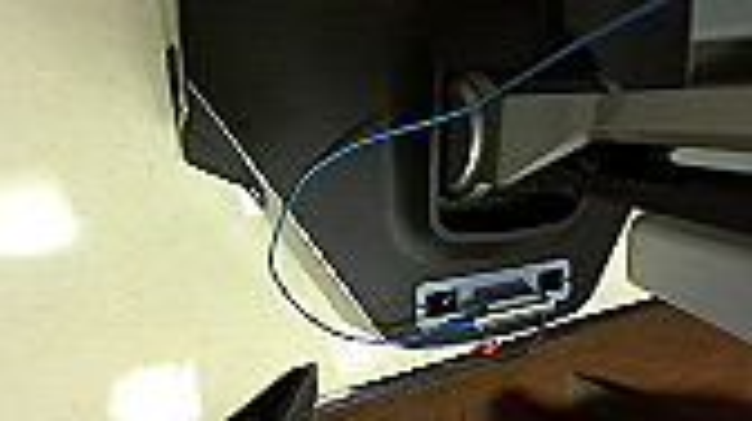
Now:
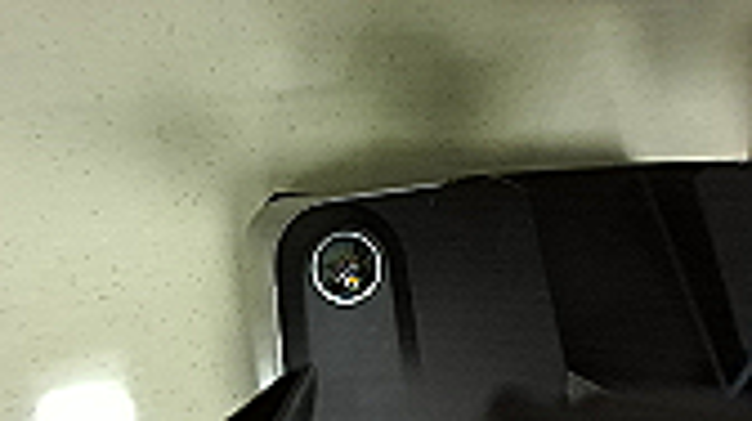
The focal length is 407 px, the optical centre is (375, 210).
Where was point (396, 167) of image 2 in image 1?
out of view
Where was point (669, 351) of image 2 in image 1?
[509, 30]
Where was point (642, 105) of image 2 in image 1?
out of view
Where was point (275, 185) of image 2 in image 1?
out of view
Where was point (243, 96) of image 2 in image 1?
out of view
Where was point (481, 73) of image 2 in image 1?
out of view
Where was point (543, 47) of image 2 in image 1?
out of view
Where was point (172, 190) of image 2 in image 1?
out of view
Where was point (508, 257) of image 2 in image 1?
out of view
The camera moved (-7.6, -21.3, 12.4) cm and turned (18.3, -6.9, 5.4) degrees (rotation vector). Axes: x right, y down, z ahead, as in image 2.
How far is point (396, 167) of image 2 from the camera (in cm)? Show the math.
Same point in image 1: out of view, so can't triangulate
Depth by eye ≈ 64.1 cm
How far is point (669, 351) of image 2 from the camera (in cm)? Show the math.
Same point in image 1: (509, 30)
Lens distortion: small
Corrected for the turn = (509, 30) rotated by (-18.3, 6.9, -5.4) degrees = (540, 153)
Disparity in y = 153 - 351 = -198 px
Pixels from centre = 153 - 210 = -57 px
Depth = (focal length * move down - pixels from centre * move ahead) / disparity = (407 * (-21.3) - (-57) * 12.4) / (-198) = (-8669.1 - (-706.8)) / (-198) = -7962.3 / (-198) = 40.2 cm
